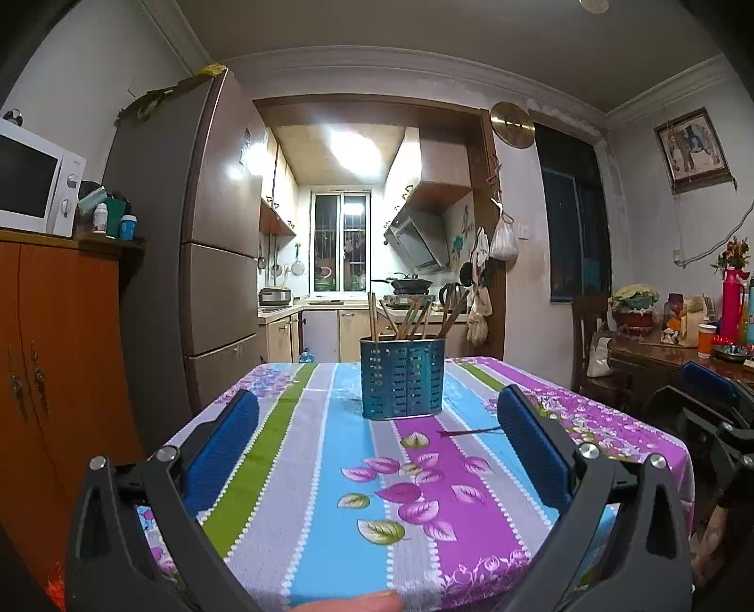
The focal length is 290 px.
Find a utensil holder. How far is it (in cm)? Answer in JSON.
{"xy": [401, 373], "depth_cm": 45.0}
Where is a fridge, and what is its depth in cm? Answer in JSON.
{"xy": [179, 160], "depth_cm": 65.2}
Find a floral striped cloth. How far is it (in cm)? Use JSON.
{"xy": [333, 502], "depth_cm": 24.5}
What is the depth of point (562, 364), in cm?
154.4
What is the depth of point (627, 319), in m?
1.379
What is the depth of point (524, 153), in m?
1.394
